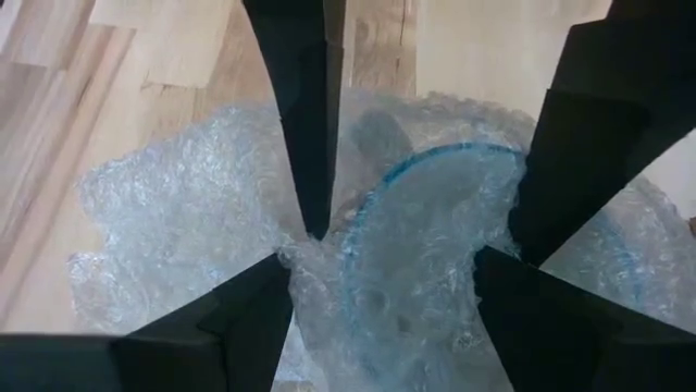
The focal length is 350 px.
[request] Relative to the gripper, how far over to the left or right is the bubble wrap @ 402,317? [cm]
[reply] 0.5 right
[request] Vertical offset of the bubble wrap @ 402,317 w.r.t. gripper axis, tool frame. [cm]
[reply] 1.0 down
